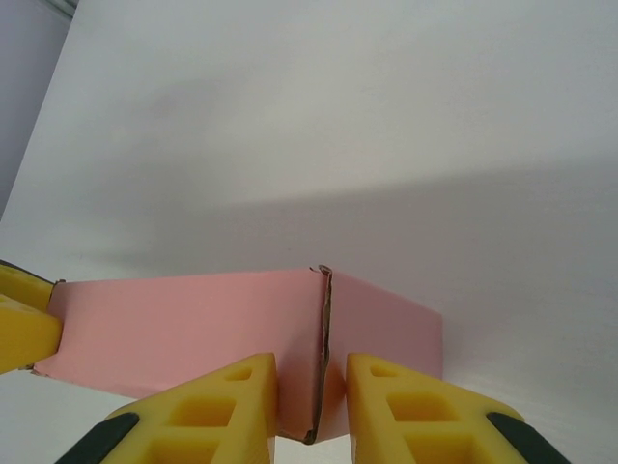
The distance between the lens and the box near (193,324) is 0.115 meters.
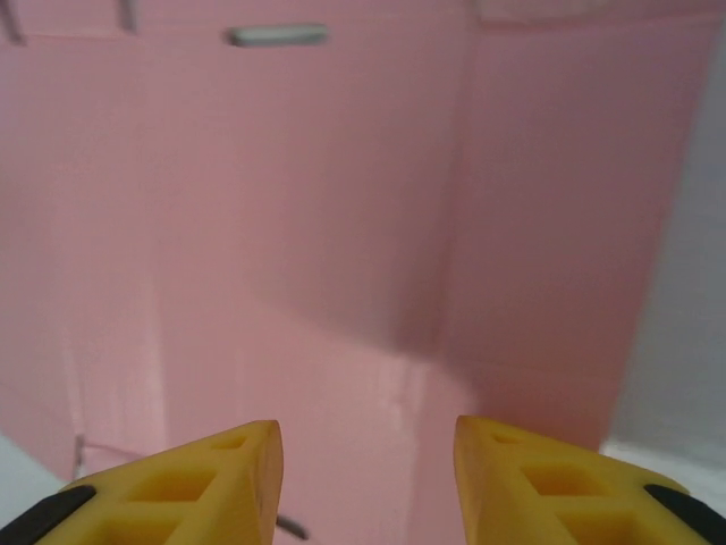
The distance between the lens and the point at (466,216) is 0.094 meters.
